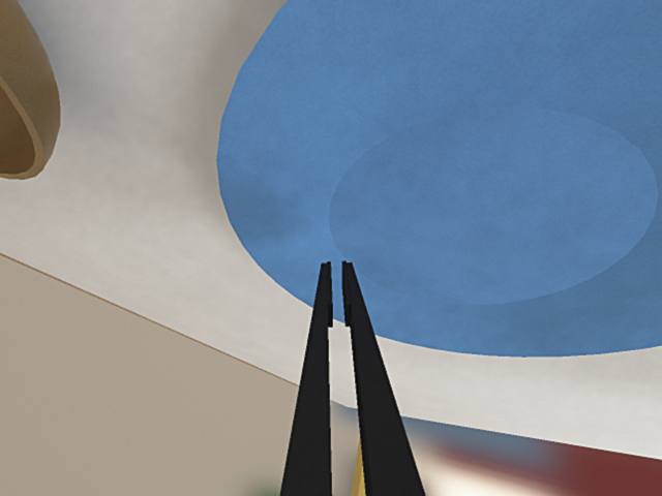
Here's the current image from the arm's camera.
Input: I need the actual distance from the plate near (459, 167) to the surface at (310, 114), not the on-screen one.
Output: I'd say 0.06 metres.
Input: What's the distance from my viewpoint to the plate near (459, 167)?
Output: Somewhere near 0.11 metres.
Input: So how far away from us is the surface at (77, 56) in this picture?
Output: It's roughly 0.11 metres from the lens.
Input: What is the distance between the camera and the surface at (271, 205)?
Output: Approximately 0.13 metres.
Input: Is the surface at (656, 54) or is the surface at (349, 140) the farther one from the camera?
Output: Farther: the surface at (349, 140)
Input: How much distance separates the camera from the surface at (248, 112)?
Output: About 0.09 metres from the camera.
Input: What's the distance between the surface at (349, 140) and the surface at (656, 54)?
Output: That's roughly 0.08 metres.
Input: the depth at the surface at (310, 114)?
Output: The depth is 0.09 metres.
